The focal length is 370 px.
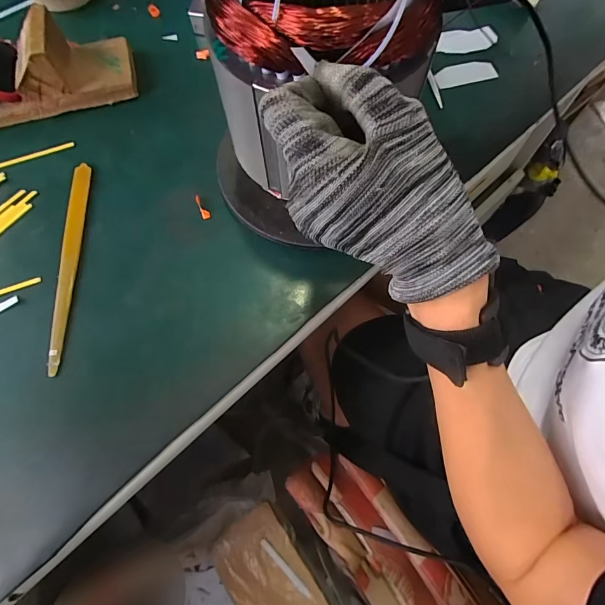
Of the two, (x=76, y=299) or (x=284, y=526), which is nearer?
(x=76, y=299)

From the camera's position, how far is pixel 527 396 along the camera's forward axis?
1.038 ft

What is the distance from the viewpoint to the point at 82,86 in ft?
1.308

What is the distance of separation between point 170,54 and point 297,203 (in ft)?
1.295

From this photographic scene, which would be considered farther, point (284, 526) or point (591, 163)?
point (591, 163)

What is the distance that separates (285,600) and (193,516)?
0.194 meters

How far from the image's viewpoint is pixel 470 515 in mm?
231

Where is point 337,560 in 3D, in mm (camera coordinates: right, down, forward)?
(42, 306, 436)

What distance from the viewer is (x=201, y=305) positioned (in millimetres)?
331

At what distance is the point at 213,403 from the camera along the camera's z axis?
0.298 metres

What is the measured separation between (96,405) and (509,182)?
853 mm

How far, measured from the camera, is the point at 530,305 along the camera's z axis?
439 mm

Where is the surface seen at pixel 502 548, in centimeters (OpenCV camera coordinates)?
(11.9, 14.7, 21.9)

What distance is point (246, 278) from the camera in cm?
33.7

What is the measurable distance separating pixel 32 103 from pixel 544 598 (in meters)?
0.594

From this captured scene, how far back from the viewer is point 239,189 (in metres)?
0.353

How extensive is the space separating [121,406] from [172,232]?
0.539 feet

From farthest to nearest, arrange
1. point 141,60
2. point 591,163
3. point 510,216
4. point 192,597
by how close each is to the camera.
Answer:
point 591,163
point 510,216
point 192,597
point 141,60

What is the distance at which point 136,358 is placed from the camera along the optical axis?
30.9cm

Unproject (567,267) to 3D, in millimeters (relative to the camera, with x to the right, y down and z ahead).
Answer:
(822, -110, 1141)

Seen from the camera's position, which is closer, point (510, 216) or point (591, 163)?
point (510, 216)

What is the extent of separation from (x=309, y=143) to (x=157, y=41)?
42.4 cm

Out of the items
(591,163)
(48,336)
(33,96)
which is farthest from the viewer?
(591,163)
